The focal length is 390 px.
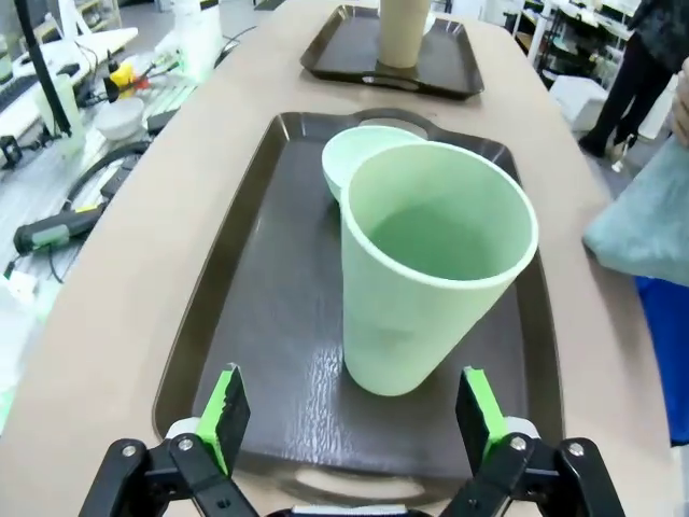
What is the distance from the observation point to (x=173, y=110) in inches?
28.56

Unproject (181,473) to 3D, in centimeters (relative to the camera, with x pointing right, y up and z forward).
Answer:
(-4.3, -5.2, 8.4)

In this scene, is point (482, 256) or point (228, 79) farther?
point (228, 79)

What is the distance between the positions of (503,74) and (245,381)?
2.254ft

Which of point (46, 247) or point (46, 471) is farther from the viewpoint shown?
point (46, 247)

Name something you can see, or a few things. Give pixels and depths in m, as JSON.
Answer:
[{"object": "pale green tumbler", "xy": [431, 280], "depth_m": 0.136}]

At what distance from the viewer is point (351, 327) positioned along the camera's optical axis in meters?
0.21

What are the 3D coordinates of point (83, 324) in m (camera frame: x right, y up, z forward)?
(-0.235, -0.051, 0.288)

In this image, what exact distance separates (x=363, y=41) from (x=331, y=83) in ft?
0.66

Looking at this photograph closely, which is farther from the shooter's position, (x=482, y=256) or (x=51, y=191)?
(x=51, y=191)

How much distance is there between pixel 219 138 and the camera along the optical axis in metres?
0.45

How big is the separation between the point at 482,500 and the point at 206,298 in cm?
26.2

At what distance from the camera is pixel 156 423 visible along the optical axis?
0.22 m

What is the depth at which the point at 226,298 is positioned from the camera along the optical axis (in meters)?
0.31

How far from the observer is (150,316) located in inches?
11.84

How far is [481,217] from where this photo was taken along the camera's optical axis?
195mm

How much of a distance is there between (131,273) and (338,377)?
21.4cm

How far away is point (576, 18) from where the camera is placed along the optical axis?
2.01 metres
